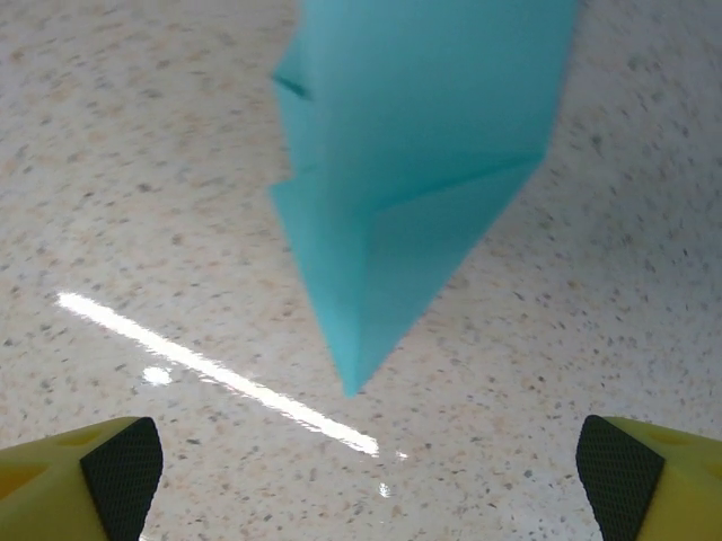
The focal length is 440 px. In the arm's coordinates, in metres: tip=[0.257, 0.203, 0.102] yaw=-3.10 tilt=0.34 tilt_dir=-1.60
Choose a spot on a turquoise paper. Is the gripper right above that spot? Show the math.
Turquoise paper: pixel (417, 102)
Going straight down, the gripper lands at: (362, 335)
Error right in the image: about 0.021 m
Error up in the image: about 0.087 m
Image right, in the arm's axes = (cos(yaw), sin(yaw)) = (cos(-3.10), sin(-3.10)) = (-0.999, -0.042)
Image up, in the arm's axes = (-sin(yaw), cos(yaw)) = (0.042, -0.999)
Move = error right * image right + error up * image up = 0.021 * (-0.999, -0.042) + 0.087 * (0.042, -0.999) = (-0.017, -0.088) m
New position = tip + move = (0.257, 0.203) + (-0.017, -0.088) = (0.240, 0.115) m
Length of the move = sqrt((-0.017)^2 + (-0.088)^2) = 0.090 m
Lined up (within 0.02 m)? 0.090 >= 0.02, so no
